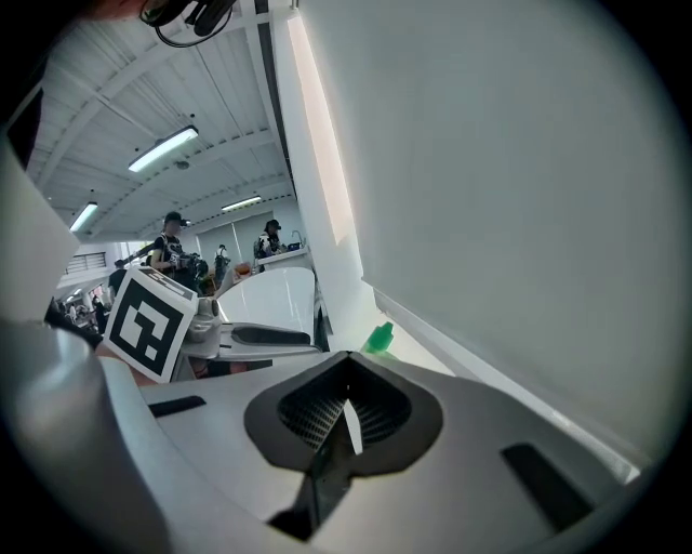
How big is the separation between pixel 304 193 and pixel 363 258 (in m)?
0.318

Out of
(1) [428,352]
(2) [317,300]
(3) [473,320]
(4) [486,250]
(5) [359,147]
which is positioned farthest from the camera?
(2) [317,300]

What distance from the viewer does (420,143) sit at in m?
0.172

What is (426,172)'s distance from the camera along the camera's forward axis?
183mm

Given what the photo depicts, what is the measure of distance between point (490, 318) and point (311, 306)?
0.623 metres

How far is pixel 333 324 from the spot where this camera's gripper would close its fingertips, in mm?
564

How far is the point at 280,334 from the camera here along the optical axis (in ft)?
0.639

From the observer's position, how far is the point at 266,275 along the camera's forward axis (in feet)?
3.937

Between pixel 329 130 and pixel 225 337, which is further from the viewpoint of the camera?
pixel 329 130

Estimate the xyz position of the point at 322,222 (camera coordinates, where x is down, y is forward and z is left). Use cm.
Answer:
(-18.4, 57.2, 9.1)

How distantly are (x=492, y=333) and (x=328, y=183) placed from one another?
0.609 metres

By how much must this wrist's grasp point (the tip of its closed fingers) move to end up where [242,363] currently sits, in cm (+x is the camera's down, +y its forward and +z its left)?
(2.0, 0.3, 7.9)

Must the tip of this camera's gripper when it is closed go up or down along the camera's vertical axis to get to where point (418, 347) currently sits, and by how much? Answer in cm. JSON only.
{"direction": "down", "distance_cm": 17.6}

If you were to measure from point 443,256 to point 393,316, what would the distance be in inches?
19.53

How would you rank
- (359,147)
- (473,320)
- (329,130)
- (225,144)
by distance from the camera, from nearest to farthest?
(473,320) → (359,147) → (329,130) → (225,144)

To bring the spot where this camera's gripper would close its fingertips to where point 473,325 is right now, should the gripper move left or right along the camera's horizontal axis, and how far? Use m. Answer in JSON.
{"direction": "right", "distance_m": 0.157}

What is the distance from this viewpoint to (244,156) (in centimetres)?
242.8

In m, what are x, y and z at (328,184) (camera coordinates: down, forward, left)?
(-0.321, 0.546, 0.072)

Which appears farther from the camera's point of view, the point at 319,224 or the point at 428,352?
the point at 319,224

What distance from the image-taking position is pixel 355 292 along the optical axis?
25.13 inches

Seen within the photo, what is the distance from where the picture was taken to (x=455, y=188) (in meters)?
0.148

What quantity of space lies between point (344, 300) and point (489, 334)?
526mm

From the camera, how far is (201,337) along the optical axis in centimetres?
10.4

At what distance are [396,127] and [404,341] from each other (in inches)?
22.20

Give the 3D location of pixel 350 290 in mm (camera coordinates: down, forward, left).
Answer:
(67, 634, -11)

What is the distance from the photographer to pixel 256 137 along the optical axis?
1.986 metres
